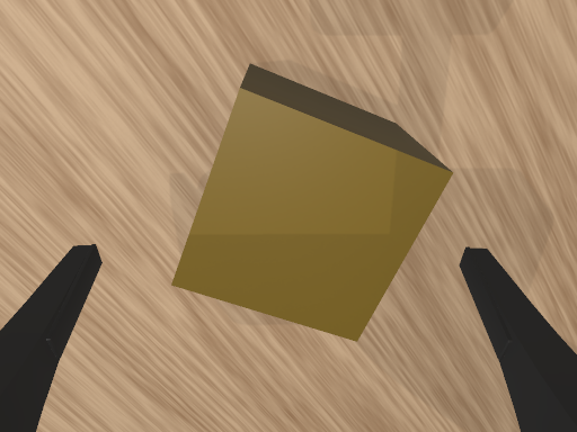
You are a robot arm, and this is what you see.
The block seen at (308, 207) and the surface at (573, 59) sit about 11.3 cm from each other.
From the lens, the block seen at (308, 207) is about 11.2 cm away.
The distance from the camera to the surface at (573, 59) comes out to 15.4 cm.
